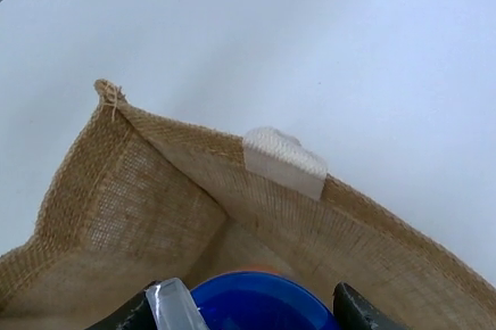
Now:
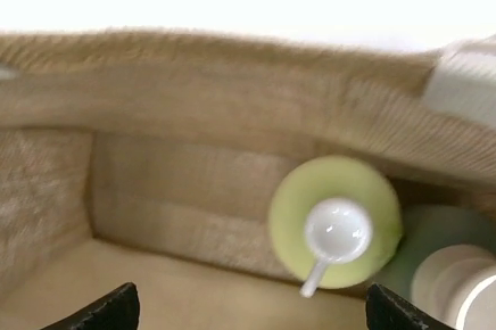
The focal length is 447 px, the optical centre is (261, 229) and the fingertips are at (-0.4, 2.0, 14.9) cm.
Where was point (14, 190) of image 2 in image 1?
[174, 232]
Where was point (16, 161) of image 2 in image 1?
[187, 211]
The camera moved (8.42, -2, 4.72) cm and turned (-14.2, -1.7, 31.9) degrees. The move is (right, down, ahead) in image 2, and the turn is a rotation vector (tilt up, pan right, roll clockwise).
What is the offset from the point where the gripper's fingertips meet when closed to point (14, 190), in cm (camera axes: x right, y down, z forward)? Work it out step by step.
In image 1: (174, 232)
Lens distortion: small
Without the rotation = (174, 232) rotated by (14.2, 1.7, -31.9) degrees = (170, 168)
Parallax in x = 170 - 14 = 156 px
Pixels from centre = 170 - 261 = -91 px
Depth = (focal length * move right - pixels from centre * move ahead) / parallax = (447 * 8.42 - (-91) * 4.72) / 156 = (3763.74 - (-429.52)) / 156 = 4193.26 / 156 = 26.9 cm
Right of the camera = (x - centre x) * depth / focal length = (14 - 261) * 26.9 / 447 = -14.9 cm
Down from the camera = (y - centre y) * depth / focal length = (190 - 229) * 26.9 / 447 = -2.3 cm
From the fingertips = (right, down, depth) - fingertips = (-14.9, -2.3, 26.9) - (-0.4, 2.0, 14.9) = (-14.5, -4.3, 12.0) cm
Between the fingers? no
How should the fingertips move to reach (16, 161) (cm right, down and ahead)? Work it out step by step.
In image 1: (187, 211)
Lens distortion: small
Without the rotation = (187, 211) rotated by (14.2, 1.7, -31.9) degrees = (169, 143)
Parallax in x = 169 - 16 = 153 px
Pixels from centre = 169 - 261 = -92 px
Depth = (focal length * move right - pixels from centre * move ahead) / parallax = (447 * 8.42 - (-92) * 4.72) / 153 = (3763.74 - (-434.24)) / 153 = 4197.98 / 153 = 27.4 cm
Right of the camera ~ -15.2 cm
Down from the camera ~ -4.2 cm
From the fingertips = (right, down, depth) - fingertips = (-15.2, -4.2, 27.4) - (-0.4, 2.0, 14.9) = (-14.8, -6.2, 12.5) cm
Between the fingers? no
